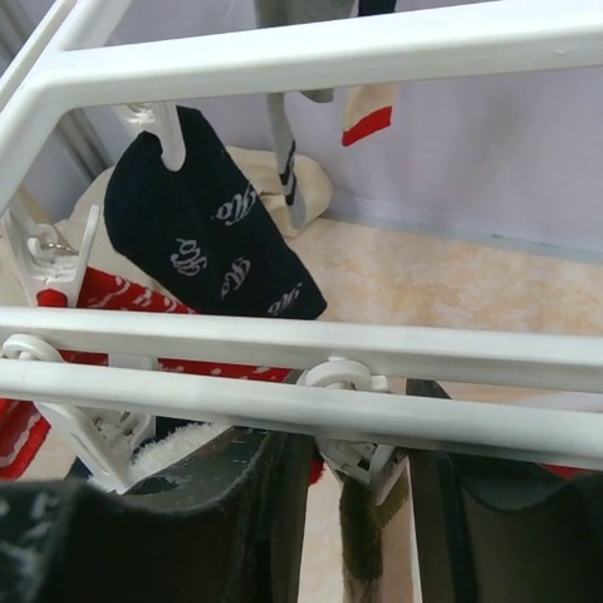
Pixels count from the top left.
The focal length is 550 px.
Q1. How far must the fingertips go to be at the white clip at [372, 464]? Round it.
A1. Distance is 0.03 m.

